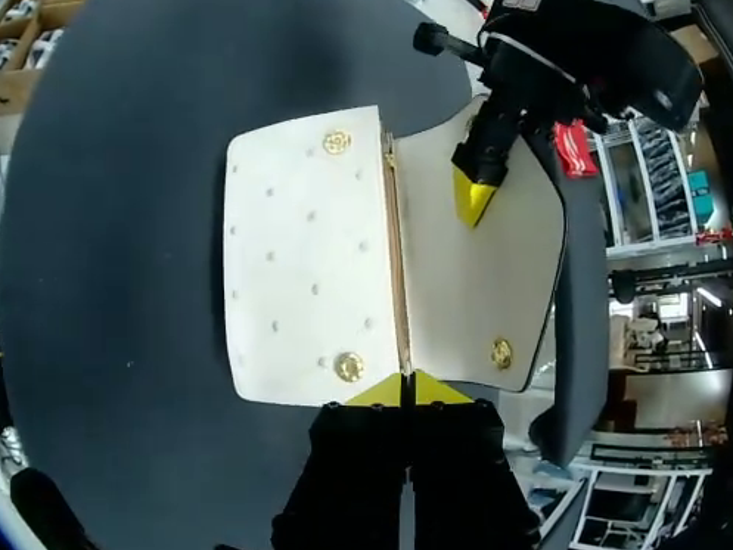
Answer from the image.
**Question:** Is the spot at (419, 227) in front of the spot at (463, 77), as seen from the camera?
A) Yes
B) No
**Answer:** A) Yes

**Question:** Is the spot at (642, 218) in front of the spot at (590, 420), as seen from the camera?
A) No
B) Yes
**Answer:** A) No

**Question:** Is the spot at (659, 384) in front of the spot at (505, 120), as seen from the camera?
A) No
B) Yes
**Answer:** A) No

